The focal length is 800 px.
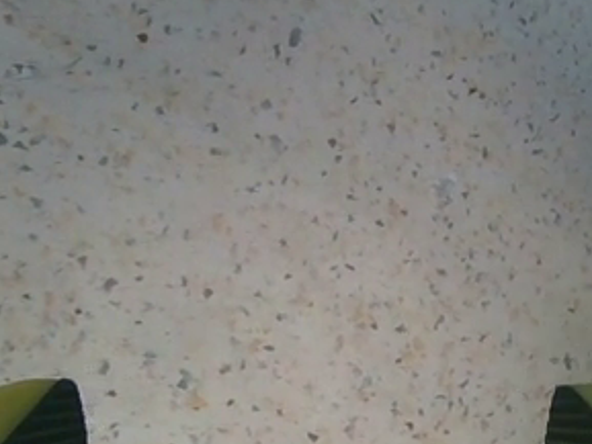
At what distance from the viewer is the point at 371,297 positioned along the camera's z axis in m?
0.219

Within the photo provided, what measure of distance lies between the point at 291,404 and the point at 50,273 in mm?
70

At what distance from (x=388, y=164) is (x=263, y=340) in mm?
59

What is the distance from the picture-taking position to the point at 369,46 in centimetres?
21.7

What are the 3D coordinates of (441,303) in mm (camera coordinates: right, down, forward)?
(41, 23, 231)

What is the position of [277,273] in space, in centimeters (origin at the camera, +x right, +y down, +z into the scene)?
(-0.5, 1.2, 20.5)

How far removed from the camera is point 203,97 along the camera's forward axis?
0.193 meters

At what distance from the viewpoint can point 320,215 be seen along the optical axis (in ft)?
0.691

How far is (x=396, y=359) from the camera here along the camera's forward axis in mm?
224

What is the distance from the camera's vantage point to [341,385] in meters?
0.215

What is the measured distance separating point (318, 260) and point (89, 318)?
0.199 feet

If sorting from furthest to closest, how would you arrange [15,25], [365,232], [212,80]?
1. [365,232]
2. [212,80]
3. [15,25]

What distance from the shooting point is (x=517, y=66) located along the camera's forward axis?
0.802 ft

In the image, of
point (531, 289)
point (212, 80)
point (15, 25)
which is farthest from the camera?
point (531, 289)

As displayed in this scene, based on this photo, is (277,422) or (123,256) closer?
(123,256)

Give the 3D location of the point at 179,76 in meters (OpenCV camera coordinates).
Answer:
(-0.028, -0.035, 0.190)

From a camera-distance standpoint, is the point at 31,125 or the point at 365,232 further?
the point at 365,232

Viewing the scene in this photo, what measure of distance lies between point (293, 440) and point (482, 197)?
89mm

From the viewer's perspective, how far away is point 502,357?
0.243 meters

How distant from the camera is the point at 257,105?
0.657ft

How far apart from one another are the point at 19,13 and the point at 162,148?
0.145 ft

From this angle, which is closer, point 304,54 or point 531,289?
point 304,54

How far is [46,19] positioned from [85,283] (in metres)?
0.059
